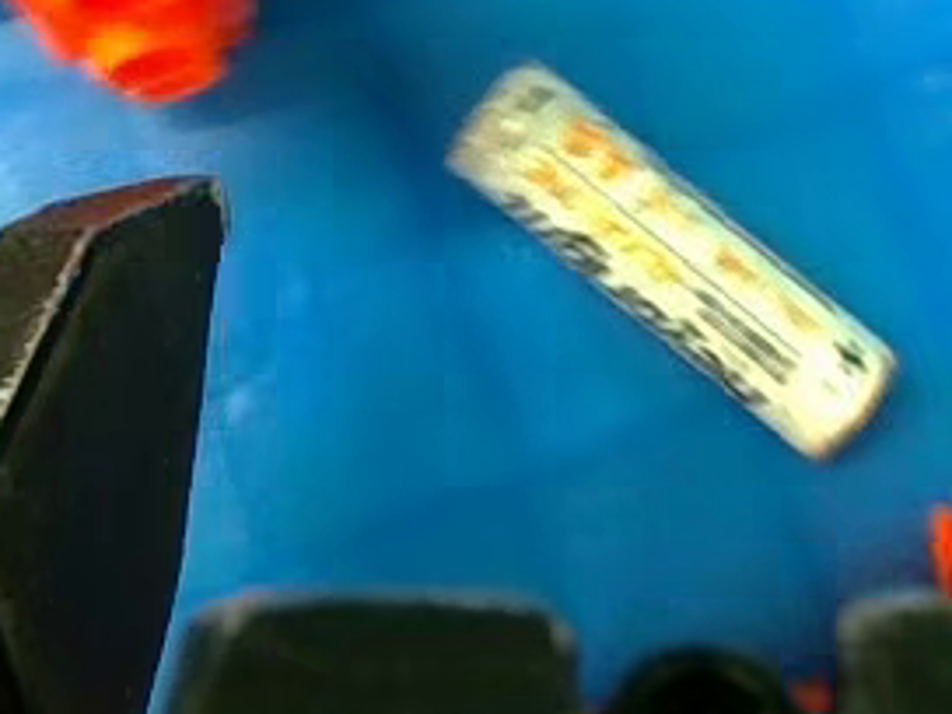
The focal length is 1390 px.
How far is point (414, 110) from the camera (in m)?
0.143
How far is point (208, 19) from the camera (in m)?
0.108
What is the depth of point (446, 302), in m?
0.139
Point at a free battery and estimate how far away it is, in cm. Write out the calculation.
Location: (666, 257)
Edge pixels: (479, 102), (870, 419)
Size in the image = sqrt((870 - 479)^2 + (419 - 102)^2) = 503 px
Actual size: about 5.0 cm
Depth = focal length * actual size / size in the image = 1390 * 5.0 / 503 = 13.8 cm
